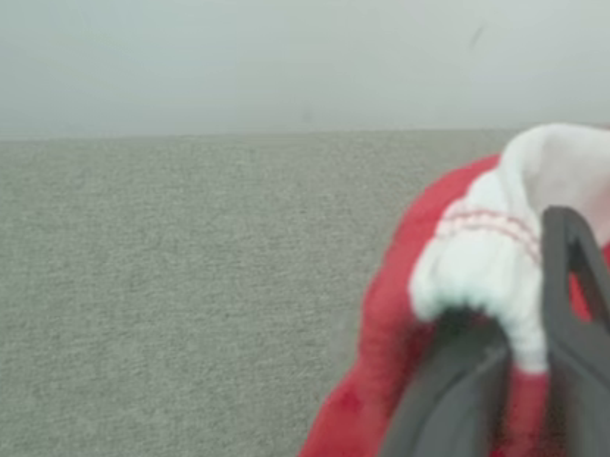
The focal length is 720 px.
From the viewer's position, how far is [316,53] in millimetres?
527

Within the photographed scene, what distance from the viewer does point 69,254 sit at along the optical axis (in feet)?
0.921

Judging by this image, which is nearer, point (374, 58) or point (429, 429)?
point (429, 429)

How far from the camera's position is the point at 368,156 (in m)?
0.359

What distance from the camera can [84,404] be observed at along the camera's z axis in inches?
8.80

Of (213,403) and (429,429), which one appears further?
(213,403)

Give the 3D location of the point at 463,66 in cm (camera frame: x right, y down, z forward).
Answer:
(12.2, -12.8, 55.1)

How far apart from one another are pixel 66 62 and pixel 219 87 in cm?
9.3

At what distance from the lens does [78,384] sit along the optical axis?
23.0 cm

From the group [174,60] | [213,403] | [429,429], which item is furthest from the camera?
[174,60]

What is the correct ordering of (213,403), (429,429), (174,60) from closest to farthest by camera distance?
(429,429)
(213,403)
(174,60)

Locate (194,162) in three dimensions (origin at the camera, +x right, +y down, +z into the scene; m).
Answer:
(-0.046, -0.030, 0.344)

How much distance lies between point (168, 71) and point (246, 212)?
0.241m

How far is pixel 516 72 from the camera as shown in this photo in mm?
560

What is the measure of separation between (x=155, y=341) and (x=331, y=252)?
0.239ft

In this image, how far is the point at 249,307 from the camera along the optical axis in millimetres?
256

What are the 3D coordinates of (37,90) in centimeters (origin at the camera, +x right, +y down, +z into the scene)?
(-16.3, -8.9, 51.3)

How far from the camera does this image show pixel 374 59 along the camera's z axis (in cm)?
53.7

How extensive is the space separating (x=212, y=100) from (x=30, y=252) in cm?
27.3

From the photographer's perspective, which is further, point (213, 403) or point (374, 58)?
point (374, 58)

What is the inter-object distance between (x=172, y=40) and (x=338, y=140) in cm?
18.2

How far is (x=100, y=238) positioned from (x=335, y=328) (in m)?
0.097

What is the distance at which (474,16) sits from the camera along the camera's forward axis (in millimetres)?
528
